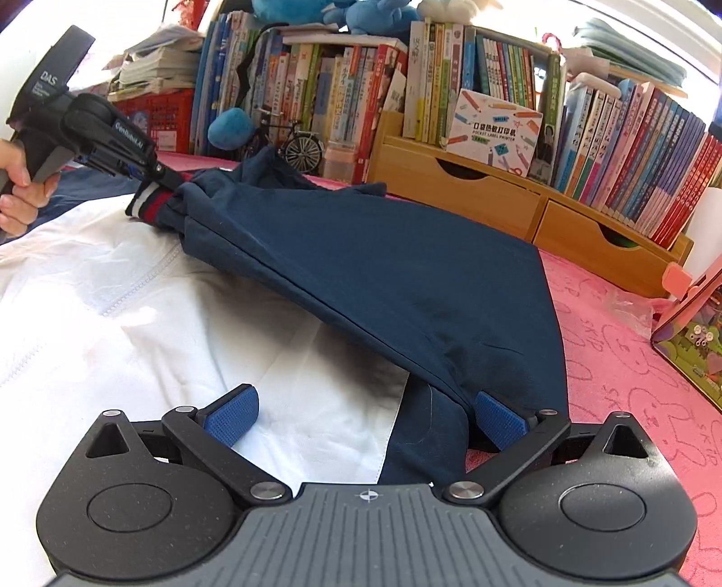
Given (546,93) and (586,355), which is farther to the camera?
(546,93)

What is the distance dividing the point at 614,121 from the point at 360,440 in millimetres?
481

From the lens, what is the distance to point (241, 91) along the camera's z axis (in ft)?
1.485

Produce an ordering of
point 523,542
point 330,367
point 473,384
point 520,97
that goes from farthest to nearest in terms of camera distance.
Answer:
point 520,97 > point 330,367 > point 473,384 > point 523,542

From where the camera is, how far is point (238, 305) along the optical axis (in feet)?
0.642

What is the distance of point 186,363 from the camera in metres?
0.150

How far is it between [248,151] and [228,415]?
1.757 ft

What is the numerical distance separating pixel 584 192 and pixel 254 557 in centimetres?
50.1

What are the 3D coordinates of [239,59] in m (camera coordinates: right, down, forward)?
(-0.223, -0.435, 0.432)

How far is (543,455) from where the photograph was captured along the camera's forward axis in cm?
6.8

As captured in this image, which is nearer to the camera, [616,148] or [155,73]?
[616,148]

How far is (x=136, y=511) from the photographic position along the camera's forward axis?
0.042 m

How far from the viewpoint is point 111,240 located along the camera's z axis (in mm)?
225

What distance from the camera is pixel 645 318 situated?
300mm

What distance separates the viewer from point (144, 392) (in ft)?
0.437

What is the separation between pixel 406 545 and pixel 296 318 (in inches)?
6.55

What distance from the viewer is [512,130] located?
1.191 ft

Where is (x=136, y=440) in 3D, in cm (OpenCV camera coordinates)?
(-5.7, 3.2, 6.5)

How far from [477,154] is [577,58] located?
0.231m

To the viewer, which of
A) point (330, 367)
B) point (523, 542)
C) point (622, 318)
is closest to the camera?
point (523, 542)

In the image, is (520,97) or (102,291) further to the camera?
(520,97)

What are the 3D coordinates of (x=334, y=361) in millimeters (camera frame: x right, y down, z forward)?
(-18, 26, 178)

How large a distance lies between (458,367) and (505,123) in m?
0.364
